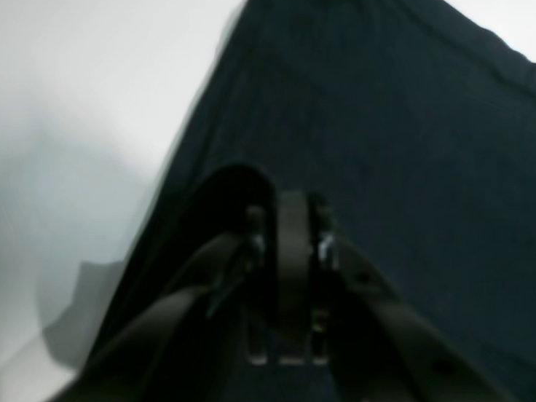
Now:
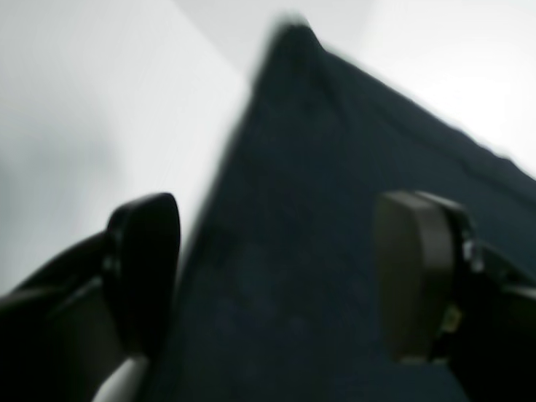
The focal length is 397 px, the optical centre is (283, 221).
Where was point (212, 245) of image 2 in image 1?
[216, 140]
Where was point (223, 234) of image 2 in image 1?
[229, 130]
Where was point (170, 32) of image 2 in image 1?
out of view
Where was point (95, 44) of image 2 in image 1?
out of view
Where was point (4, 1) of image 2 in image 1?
out of view
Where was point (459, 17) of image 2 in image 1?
out of view
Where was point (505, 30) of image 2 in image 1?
out of view
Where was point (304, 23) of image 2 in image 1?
out of view
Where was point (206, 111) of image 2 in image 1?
out of view
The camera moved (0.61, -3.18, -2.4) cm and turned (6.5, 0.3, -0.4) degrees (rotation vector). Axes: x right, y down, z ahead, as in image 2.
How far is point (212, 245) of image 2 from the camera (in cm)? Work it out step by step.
In image 1: (216, 140)
Lens distortion: small
With the camera's turn undone = (216, 140) rotated by (-6.5, -0.3, 0.4) degrees = (215, 186)
Parallax in y = 186 - 245 = -59 px
Pixels from centre = 186 - 221 = -35 px
Depth = (focal length · move down - pixels from centre · move ahead) / parallax = (397 · (-3.18) - (-35) · (-2.4)) / (-59) = (-1262.46 - 84) / (-59) = -1346.46 / (-59) = 22.8 cm
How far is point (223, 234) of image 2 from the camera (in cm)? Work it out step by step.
In image 1: (229, 130)
Lens distortion: small
With the camera's turn undone = (229, 130) rotated by (-6.5, -0.3, 0.4) degrees = (228, 176)
Parallax in y = 176 - 234 = -58 px
Pixels from centre = 176 - 221 = -45 px
Depth = (focal length · move down - pixels from centre · move ahead) / parallax = (397 · (-3.18) - (-45) · (-2.4)) / (-58) = (-1262.46 - 108) / (-58) = -1370.46 / (-58) = 23.6 cm
